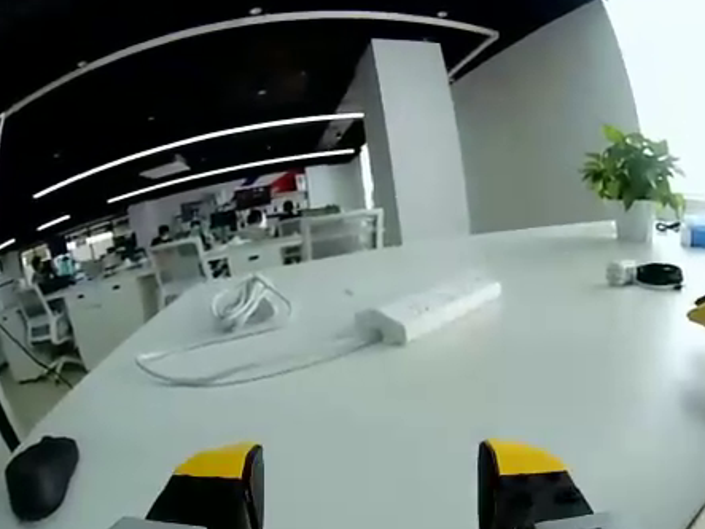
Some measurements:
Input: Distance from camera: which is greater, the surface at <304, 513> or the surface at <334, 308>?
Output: surface at <334, 308>
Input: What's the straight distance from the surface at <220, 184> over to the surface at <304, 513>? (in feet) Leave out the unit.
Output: 18.2
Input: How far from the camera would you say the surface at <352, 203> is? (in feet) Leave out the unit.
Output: 17.8
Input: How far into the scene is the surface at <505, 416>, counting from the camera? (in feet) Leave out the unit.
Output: 0.7
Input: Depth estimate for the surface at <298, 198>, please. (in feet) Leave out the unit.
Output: 17.3
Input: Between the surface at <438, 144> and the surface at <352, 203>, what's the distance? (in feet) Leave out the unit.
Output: 8.6
